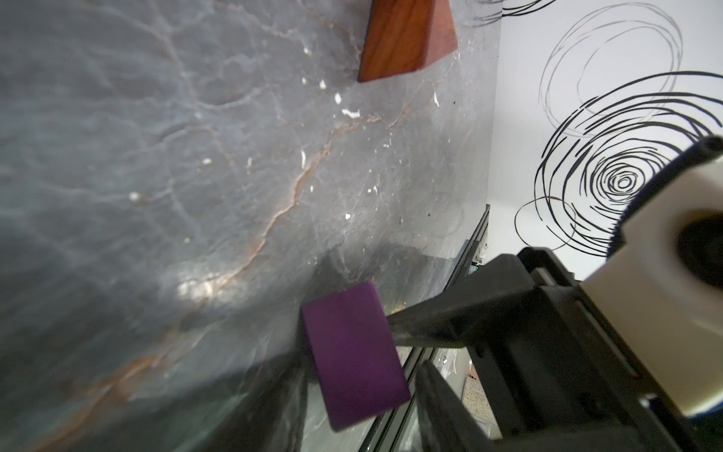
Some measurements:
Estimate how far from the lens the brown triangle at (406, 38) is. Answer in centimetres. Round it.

10 cm

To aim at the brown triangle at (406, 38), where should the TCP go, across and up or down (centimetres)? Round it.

2 cm to the right and 11 cm up

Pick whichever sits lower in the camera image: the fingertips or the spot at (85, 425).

the spot at (85, 425)

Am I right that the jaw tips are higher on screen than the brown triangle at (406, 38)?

no

